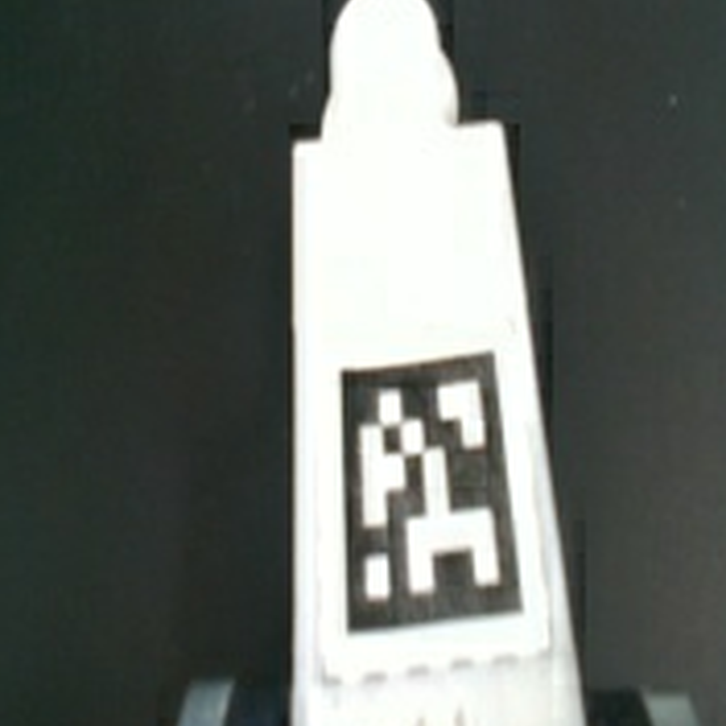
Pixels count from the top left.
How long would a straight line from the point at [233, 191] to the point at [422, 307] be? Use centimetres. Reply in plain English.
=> The point at [233, 191] and the point at [422, 307] are 6.0 centimeters apart.
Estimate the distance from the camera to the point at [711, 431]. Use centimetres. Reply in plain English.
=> The point at [711, 431] appears at a camera distance of 11.1 centimeters.
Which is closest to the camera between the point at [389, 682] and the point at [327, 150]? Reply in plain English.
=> Of the two, the point at [389, 682] and the point at [327, 150], the one nearest the camera is the point at [389, 682].
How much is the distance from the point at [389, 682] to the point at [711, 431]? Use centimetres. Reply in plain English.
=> From the point at [389, 682] to the point at [711, 431] it is 7.4 centimeters.
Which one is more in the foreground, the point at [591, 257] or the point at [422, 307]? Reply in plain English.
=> Between the point at [591, 257] and the point at [422, 307], the one that comes first in depth is the point at [422, 307].
